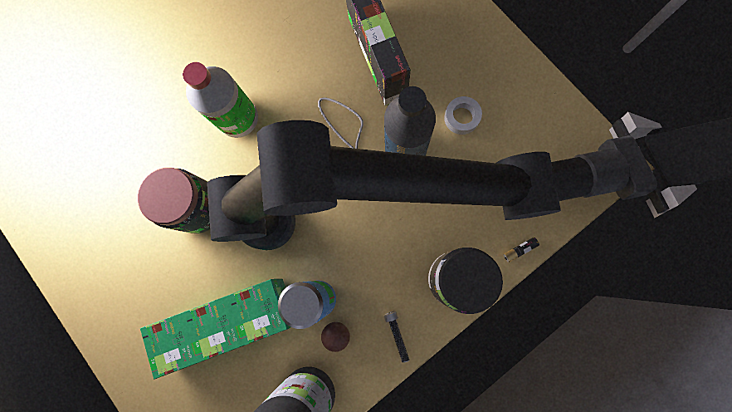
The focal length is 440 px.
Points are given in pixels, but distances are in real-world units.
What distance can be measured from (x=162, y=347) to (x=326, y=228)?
0.269 m

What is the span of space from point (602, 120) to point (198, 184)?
23.18 inches

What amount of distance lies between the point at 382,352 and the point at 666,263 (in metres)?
1.015

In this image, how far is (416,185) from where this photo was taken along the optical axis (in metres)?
0.411

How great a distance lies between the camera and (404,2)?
699mm

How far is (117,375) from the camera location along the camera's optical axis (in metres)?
0.633

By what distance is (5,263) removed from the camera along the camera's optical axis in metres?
0.765

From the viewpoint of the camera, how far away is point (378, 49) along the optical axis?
59.0 cm

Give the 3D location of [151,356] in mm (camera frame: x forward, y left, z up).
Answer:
(570, 279, -196)

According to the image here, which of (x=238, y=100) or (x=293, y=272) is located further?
(x=293, y=272)

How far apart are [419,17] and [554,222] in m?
0.378

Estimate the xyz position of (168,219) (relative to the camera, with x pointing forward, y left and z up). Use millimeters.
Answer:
(561, 253, -17)

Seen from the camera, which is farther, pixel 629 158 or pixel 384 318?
pixel 384 318

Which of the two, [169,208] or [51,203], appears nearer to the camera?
[169,208]

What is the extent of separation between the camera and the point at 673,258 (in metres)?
1.221

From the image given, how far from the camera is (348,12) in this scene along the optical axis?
2.205 ft

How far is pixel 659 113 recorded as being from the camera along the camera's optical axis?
1.286 meters

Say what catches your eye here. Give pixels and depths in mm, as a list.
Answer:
- ball (335,336): 587 mm
- box (214,328): 572 mm
- bottle (220,100): 566 mm
